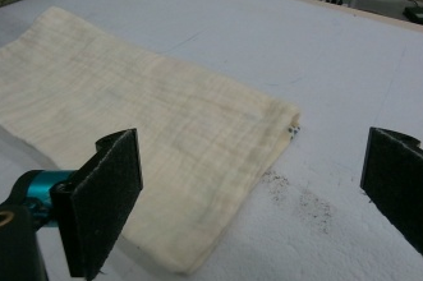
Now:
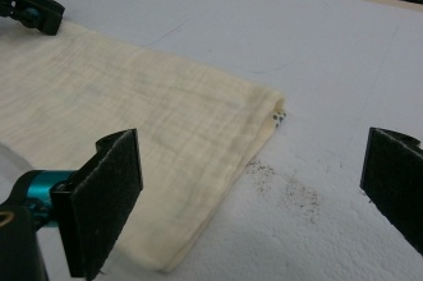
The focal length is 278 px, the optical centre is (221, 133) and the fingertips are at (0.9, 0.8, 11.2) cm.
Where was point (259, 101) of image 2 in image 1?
[277, 114]
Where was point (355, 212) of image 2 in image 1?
[366, 225]
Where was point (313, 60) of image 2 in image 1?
[325, 76]
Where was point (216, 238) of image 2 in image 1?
[234, 243]
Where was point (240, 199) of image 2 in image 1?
[257, 207]
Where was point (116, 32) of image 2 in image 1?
[135, 37]
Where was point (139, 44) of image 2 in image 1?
[157, 50]
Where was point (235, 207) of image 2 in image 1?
[252, 215]
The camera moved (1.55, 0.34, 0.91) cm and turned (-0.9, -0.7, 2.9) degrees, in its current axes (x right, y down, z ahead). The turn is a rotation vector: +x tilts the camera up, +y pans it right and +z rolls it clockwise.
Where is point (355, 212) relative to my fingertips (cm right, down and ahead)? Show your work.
Same point in image 1: (366, 225)
Lens distortion: small
With the camera's turn undone = (366, 225) rotated by (0.9, 0.7, -2.9) degrees = (374, 213)
Parallax in x = 374 − 355 = 19 px
Pixels from centre = 374 − 221 = 153 px
Depth = (focal length × move right − pixels from centre × move ahead) / parallax = (278 × 1.55 − 153 × 0.91) / 19 = (430.9 − 139.23) / 19 = 291.67 / 19 = 15.4 cm
Right of the camera = (x − centre x) × depth / focal length = (355 − 221) × 15.4 / 278 = 7.4 cm
Down from the camera = (y − centre y) × depth / focal length = (212 − 133) × 15.4 / 278 = 4.4 cm
Offset = (right, down, depth) − fingertips = (7.4, 4.4, 15.4) − (0.9, 0.8, 11.2) = (6.5, 3.6, 4.2) cm
If I closed now, would that point be between the fingertips? no
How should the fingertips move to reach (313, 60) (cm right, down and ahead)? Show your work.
Same point in image 1: (325, 76)
Lens distortion: small
With the camera's turn undone = (325, 76) rotated by (0.9, 0.7, -2.9) degrees = (326, 66)
Parallax in x = 326 − 313 = 13 px
Pixels from centre = 326 − 221 = 105 px
Depth = (focal length × move right − pixels from centre × move ahead) / parallax = (278 × 1.55 − 105 × 0.91) / 13 = (430.9 − 95.55) / 13 = 335.35 / 13 = 25.8 cm
Right of the camera = (x − centre x) × depth / focal length = (313 − 221) × 25.8 / 278 = 8.5 cm
Down from the camera = (y − centre y) × depth / focal length = (60 − 133) × 25.8 / 278 = -6.8 cm
Offset = (right, down, depth) − fingertips = (8.5, -6.8, 25.8) − (0.9, 0.8, 11.2) = (7.6, -7.6, 14.6) cm
If I closed now, would that point be between the fingertips? no
